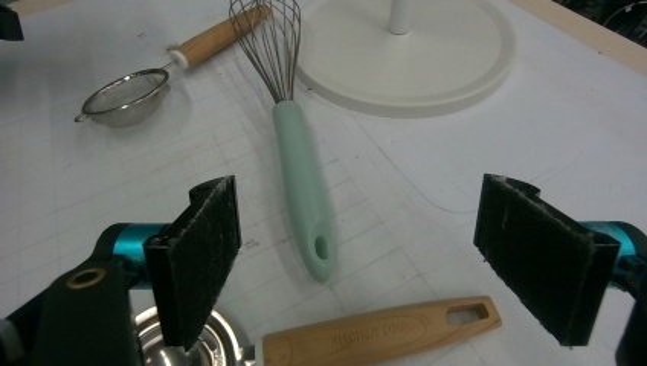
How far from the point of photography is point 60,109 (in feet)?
0.955

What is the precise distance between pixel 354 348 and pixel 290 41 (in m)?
0.265

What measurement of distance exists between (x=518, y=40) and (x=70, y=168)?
38.3 cm

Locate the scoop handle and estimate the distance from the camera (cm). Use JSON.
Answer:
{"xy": [382, 330], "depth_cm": 15.8}

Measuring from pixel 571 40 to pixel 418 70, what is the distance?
0.160 metres

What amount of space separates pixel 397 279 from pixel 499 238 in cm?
10.8

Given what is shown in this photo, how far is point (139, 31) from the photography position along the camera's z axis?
1.169 ft

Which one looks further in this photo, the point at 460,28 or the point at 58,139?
the point at 460,28

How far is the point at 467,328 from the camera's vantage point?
16.0 centimetres

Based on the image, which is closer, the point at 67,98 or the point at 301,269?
the point at 301,269

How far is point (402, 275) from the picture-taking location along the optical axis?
19.0 cm

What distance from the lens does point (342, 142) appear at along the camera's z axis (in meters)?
0.249

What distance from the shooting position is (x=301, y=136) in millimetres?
222

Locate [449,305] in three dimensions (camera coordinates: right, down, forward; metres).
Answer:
(0.063, 0.062, 0.166)

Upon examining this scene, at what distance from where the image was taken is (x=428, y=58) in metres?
0.283

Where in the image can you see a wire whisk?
[305,189]

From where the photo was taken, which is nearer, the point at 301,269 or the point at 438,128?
the point at 301,269

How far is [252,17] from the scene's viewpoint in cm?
33.2

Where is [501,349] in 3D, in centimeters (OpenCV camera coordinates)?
(8.9, 8.5, 16.6)
